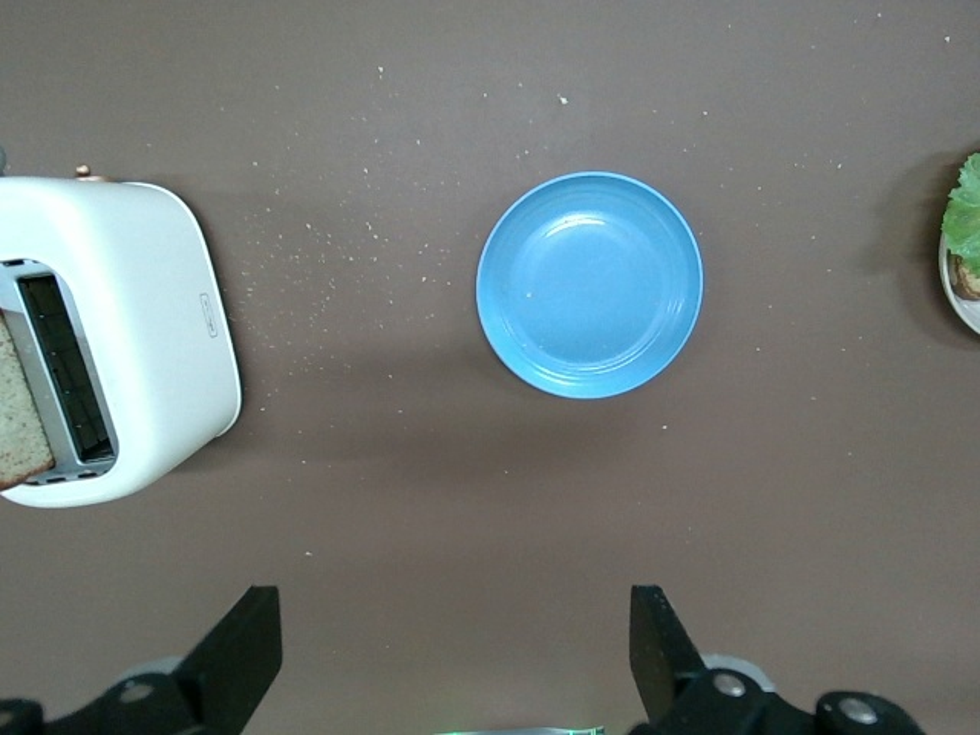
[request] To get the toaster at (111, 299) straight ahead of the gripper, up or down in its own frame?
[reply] Up
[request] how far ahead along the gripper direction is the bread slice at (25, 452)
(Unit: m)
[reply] 0.218 metres
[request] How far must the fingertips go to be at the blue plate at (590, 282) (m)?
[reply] 0.407 metres
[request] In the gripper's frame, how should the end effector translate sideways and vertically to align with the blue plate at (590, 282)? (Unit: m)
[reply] 0.095 metres right / 0.111 metres up
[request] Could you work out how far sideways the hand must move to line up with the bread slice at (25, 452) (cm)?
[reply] 29.6 centimetres left
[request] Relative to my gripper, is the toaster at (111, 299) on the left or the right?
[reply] Left
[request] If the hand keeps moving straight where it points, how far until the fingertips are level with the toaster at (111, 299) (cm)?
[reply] 22.6 centimetres
